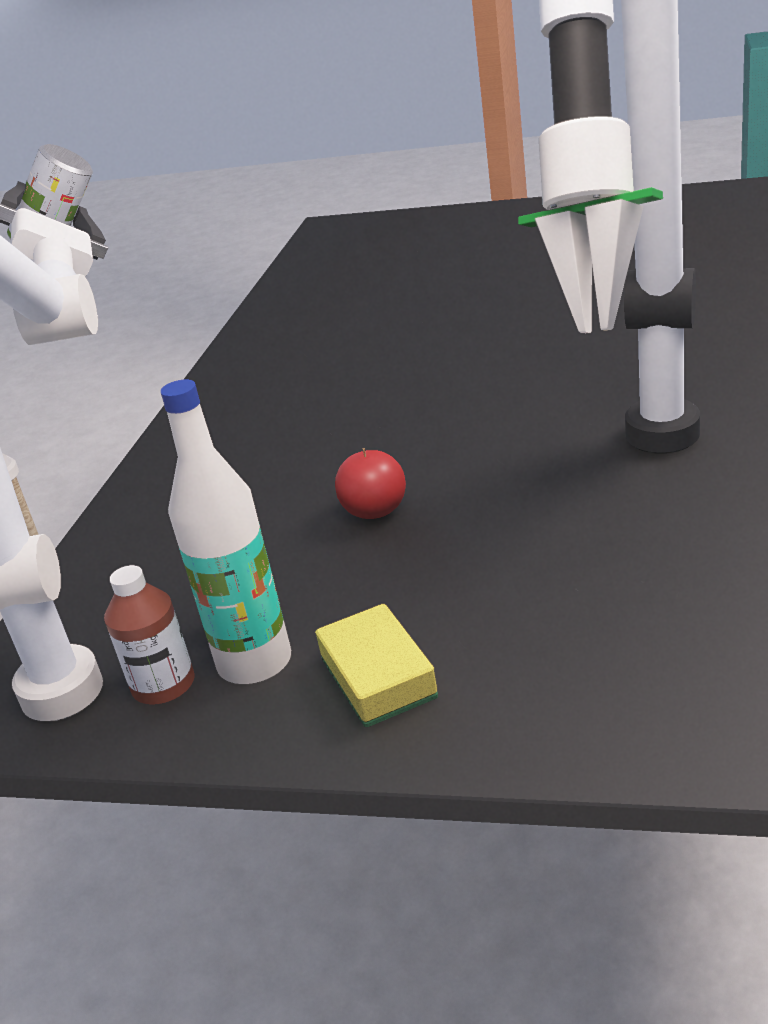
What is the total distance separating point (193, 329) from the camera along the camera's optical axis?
12.251ft

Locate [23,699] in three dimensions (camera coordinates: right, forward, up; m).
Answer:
(-0.343, 1.032, -0.179)

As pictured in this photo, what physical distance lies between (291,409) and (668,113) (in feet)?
2.212

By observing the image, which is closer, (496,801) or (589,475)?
(496,801)

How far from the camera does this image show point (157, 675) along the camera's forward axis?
1024 mm

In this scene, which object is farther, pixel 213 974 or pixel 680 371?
pixel 213 974

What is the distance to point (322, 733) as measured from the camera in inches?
38.31

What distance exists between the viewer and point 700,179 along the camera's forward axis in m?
4.260

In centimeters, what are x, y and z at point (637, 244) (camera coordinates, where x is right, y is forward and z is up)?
(27.2, 116.4, 28.7)

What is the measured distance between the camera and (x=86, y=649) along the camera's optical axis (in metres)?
1.074

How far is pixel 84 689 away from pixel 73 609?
0.177 meters

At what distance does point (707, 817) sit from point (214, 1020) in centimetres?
96.1

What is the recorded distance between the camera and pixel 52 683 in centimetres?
103.6

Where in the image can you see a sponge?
(376,665)

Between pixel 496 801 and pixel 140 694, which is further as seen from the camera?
pixel 140 694

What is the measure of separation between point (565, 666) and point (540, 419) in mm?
479

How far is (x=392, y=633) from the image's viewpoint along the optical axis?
1019 mm

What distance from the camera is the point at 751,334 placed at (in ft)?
4.959
